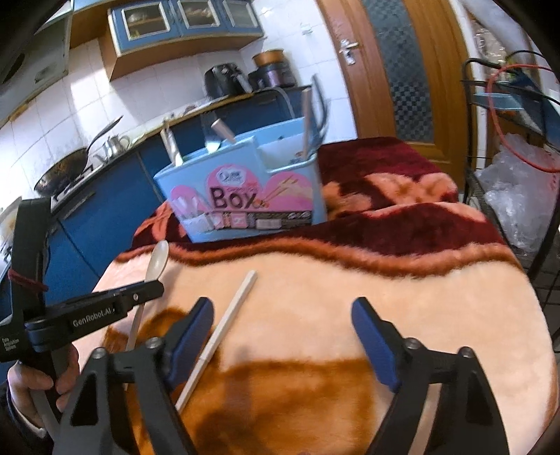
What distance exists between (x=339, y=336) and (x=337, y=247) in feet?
0.278

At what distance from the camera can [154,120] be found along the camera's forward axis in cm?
98.3

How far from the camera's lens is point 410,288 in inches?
5.23

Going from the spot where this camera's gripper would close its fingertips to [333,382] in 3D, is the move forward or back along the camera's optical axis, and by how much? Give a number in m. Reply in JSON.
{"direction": "back", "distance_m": 0.026}

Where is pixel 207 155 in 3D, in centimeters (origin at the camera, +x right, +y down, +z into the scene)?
(-7.3, -8.7, 19.1)

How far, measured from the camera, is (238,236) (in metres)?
0.253

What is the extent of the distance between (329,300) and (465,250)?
0.130 meters

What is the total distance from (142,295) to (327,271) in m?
0.165

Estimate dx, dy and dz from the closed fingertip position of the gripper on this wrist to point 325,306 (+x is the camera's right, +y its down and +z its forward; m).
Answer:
(0.031, 0.009, 0.018)

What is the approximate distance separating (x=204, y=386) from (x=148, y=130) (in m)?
1.371

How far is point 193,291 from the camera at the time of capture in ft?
0.654

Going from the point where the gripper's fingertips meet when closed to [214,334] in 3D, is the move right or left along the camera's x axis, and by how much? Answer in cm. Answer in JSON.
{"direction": "left", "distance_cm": 5.1}

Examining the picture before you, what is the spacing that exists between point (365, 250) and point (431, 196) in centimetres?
13.6

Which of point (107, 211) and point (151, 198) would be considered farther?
point (151, 198)

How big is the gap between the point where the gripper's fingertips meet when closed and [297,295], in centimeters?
3.4

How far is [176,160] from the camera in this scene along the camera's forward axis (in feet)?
0.839

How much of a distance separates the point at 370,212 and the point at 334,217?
56 millimetres

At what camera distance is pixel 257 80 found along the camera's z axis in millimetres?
1147

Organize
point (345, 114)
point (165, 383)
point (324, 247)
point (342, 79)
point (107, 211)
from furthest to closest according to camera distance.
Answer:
point (345, 114)
point (342, 79)
point (107, 211)
point (324, 247)
point (165, 383)

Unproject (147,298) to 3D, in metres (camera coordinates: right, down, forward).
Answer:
(-0.124, 0.051, 0.168)

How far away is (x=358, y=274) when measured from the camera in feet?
0.522

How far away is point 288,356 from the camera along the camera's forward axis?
0.409 feet

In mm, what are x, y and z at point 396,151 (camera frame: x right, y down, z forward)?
(213, -168, 328)

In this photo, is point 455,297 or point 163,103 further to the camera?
point 163,103

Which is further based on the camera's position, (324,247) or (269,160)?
(269,160)

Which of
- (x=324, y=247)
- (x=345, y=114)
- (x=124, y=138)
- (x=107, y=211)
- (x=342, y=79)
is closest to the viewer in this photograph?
(x=324, y=247)

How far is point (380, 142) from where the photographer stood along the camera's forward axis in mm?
389
